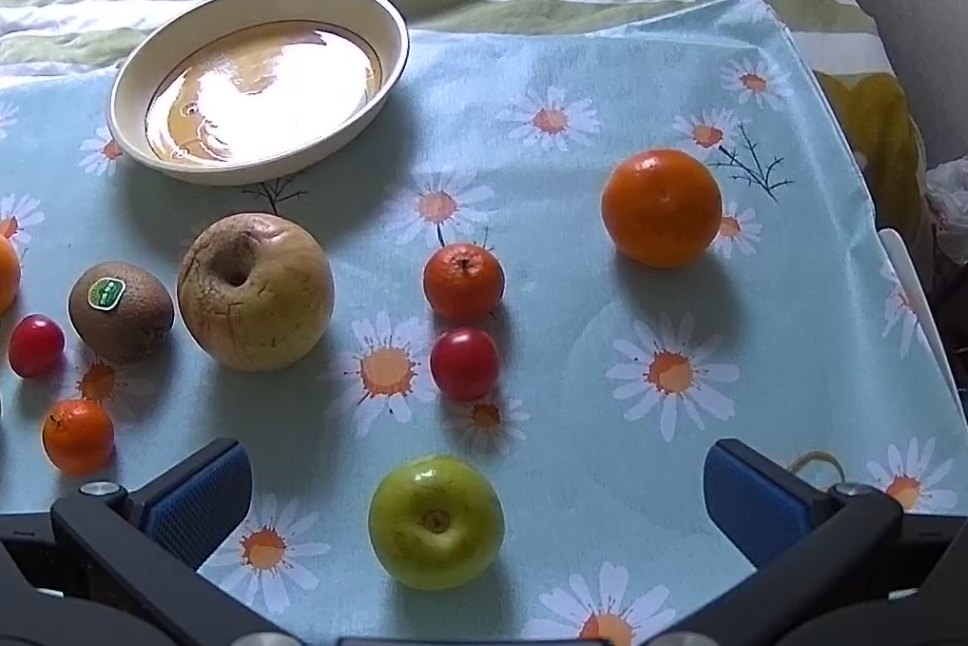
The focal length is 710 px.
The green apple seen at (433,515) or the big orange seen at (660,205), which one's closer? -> Should be the green apple.
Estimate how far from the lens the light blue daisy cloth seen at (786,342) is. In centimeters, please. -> Approximately 32.8 cm.
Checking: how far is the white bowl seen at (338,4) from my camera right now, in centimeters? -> It's roughly 46.6 cm from the lens.
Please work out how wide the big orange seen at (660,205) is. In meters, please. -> Something like 0.059 m.
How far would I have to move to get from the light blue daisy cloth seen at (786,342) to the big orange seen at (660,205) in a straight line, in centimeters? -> Just about 9.5 cm.
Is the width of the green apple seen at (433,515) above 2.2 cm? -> Yes
